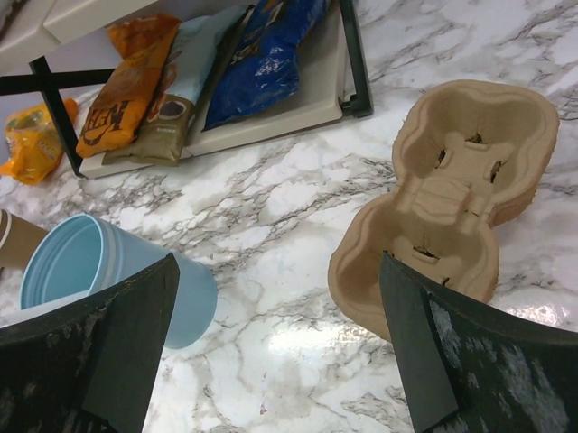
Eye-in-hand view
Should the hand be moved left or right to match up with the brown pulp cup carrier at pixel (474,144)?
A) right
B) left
A

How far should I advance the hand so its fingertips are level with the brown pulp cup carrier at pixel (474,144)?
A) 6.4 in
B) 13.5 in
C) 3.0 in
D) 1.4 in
A

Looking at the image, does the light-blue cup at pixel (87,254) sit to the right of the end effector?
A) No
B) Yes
A

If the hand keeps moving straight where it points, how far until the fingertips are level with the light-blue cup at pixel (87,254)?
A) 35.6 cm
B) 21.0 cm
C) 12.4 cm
C

